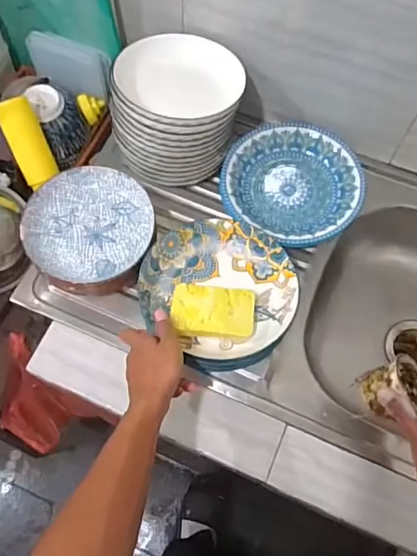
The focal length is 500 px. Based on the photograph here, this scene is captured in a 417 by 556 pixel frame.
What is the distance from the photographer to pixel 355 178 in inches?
32.52

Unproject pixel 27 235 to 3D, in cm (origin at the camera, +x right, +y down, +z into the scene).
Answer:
(-27.5, -6.4, 74.4)

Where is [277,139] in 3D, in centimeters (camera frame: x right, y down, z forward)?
(11.6, -23.4, 86.7)

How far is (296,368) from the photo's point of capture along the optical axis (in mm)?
767

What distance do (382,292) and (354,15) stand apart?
480 millimetres

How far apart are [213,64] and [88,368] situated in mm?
497

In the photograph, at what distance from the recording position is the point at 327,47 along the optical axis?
760 millimetres

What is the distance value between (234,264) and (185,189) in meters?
0.183

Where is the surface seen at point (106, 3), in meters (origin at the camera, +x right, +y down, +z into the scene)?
(-0.159, -0.421, 0.787)

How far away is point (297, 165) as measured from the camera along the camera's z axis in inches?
34.11

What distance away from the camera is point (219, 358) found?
0.663 m

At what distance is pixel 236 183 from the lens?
835 millimetres

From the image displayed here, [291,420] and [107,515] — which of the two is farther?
[291,420]

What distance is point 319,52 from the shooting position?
0.771m

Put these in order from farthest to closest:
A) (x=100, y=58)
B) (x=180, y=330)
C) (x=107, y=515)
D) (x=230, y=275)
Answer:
1. (x=100, y=58)
2. (x=230, y=275)
3. (x=180, y=330)
4. (x=107, y=515)

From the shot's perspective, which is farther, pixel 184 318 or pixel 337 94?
pixel 337 94

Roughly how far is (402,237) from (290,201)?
245 millimetres

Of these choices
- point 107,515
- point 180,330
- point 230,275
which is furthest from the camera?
point 230,275

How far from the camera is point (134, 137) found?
2.520 feet

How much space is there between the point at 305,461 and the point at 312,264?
0.312 m

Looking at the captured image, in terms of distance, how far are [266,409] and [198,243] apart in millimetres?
267

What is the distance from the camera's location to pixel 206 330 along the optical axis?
0.671 metres

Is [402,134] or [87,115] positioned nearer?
[402,134]
